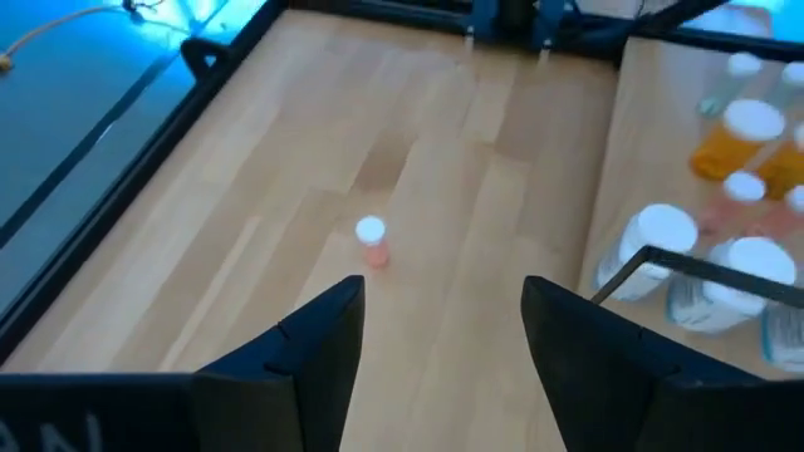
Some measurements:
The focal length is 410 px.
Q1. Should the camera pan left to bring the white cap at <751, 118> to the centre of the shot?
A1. no

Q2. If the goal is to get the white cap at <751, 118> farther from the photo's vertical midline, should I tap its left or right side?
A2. left

